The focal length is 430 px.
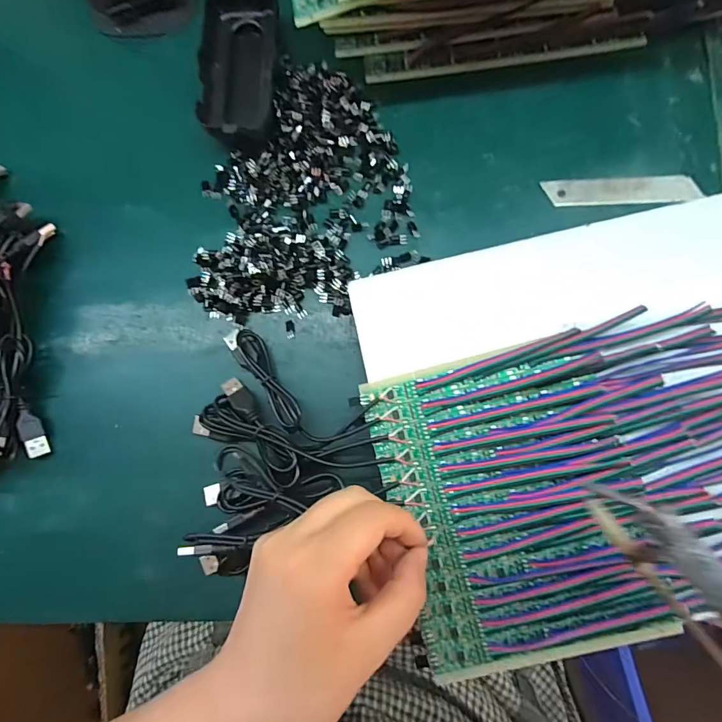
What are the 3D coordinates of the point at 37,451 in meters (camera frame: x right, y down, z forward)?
(-0.220, 0.061, 0.281)

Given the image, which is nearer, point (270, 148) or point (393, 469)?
point (393, 469)

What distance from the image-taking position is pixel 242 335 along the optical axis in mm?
289

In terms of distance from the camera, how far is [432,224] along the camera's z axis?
11.89 inches

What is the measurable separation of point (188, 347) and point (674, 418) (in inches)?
11.58

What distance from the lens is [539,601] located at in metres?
0.23

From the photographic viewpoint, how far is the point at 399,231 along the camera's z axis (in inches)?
11.84

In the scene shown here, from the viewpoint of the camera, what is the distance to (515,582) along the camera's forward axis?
0.764 ft

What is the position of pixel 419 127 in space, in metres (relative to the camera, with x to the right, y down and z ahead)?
(0.041, -0.165, 0.311)

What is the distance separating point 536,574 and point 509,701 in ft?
0.62

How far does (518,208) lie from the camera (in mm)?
302

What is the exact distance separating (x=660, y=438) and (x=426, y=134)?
243mm

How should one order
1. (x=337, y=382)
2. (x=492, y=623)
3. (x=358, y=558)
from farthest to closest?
1. (x=337, y=382)
2. (x=492, y=623)
3. (x=358, y=558)

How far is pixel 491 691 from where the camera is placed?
1.103 feet

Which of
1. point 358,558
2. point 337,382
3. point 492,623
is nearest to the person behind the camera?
point 358,558

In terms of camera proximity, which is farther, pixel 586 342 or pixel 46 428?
pixel 46 428

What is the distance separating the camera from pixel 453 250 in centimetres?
29.8

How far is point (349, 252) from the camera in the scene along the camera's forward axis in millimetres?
300

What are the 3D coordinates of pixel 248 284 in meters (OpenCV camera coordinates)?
(-0.077, -0.052, 0.291)

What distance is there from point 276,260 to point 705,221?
0.841 ft

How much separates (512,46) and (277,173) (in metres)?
0.19

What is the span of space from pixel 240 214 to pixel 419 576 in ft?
0.84

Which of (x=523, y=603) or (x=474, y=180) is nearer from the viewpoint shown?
(x=523, y=603)
